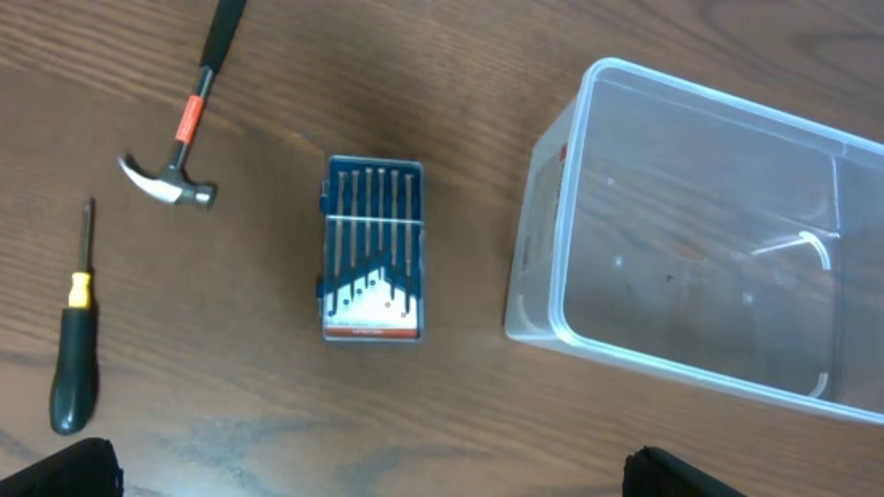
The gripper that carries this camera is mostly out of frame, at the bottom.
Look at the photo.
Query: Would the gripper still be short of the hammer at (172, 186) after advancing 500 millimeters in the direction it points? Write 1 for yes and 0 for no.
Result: 0
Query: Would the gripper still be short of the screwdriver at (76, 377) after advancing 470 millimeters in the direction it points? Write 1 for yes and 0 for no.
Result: 0
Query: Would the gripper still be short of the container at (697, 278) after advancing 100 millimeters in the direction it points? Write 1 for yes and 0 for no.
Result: 1
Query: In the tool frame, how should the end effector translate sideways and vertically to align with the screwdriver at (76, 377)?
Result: 18.1 centimeters to the left, 11.5 centimeters down.
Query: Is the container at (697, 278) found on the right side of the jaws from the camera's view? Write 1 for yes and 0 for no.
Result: 1
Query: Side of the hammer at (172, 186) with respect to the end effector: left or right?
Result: Left.
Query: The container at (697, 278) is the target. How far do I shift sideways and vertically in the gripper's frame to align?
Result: 26.0 centimeters to the right, 10.3 centimeters down.
